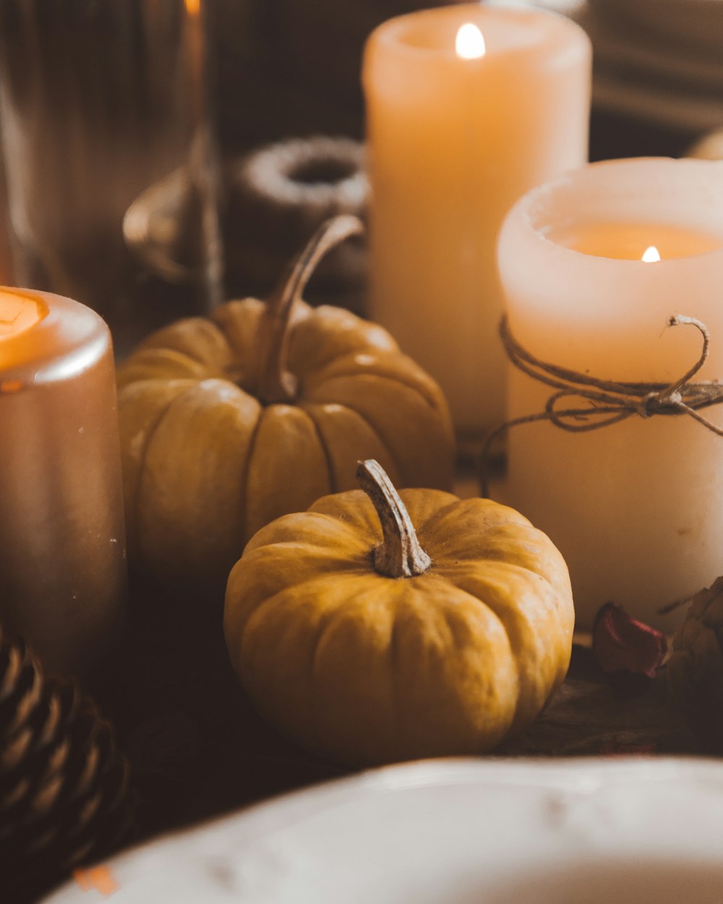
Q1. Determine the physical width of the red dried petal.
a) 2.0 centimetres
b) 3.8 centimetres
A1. a)

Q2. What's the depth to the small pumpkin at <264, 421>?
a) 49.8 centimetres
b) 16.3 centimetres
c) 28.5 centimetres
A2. a)

